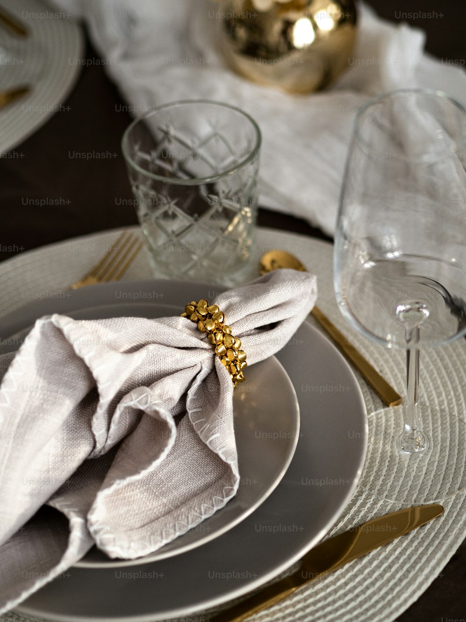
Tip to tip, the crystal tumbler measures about 11.3 cm.
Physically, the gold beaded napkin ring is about 4.7 cm in length.
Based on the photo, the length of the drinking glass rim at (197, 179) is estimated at 8.3 cm.
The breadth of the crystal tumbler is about 7.7 cm.
